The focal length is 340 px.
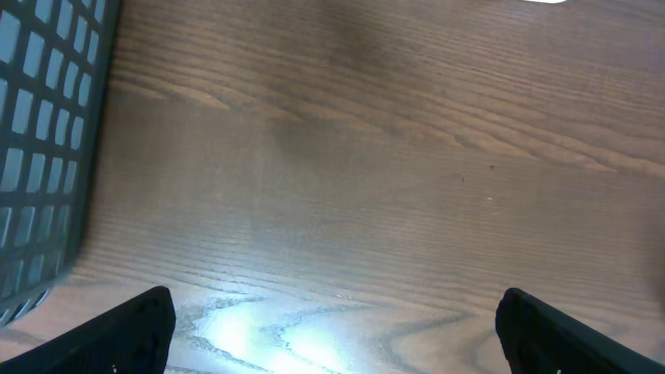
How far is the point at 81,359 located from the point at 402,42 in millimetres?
382

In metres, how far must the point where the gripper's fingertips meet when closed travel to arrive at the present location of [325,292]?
0.259

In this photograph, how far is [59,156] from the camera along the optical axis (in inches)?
9.76

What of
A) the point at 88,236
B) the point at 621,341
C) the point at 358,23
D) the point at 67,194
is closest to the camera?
the point at 67,194

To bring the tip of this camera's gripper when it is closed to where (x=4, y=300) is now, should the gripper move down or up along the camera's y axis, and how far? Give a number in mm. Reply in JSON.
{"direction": "down", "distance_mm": 38}

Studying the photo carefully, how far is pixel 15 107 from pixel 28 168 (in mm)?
41

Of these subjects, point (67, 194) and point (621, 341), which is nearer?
point (67, 194)

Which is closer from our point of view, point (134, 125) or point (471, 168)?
point (134, 125)

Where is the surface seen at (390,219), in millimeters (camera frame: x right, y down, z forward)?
(57, 34, 357)

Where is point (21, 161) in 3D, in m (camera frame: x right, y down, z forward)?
(-0.195, -0.016, 0.207)

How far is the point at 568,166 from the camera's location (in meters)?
0.391

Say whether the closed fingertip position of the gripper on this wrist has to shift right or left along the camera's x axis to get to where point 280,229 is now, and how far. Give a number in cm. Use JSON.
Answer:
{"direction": "left", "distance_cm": 5.5}

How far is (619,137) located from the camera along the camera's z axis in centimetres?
40.3

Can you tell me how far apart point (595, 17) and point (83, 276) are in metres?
0.633

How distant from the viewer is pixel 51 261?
0.259 metres

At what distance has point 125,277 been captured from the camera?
318 mm

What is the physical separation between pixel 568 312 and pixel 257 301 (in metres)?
0.348

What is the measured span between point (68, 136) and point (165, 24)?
0.497ft

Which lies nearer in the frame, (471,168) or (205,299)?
(205,299)

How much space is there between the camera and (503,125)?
0.381 meters

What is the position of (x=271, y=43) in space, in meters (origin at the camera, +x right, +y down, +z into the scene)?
(-0.066, -0.150, 0.349)

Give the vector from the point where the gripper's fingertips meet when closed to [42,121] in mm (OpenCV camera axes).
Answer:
(-194, -78, 126)

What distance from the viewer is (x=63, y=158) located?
253mm

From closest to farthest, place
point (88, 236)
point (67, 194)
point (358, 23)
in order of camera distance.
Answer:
1. point (67, 194)
2. point (88, 236)
3. point (358, 23)

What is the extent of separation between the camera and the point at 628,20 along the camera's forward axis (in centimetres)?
41.3

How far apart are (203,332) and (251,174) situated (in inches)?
6.36

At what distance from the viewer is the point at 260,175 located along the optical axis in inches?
13.41
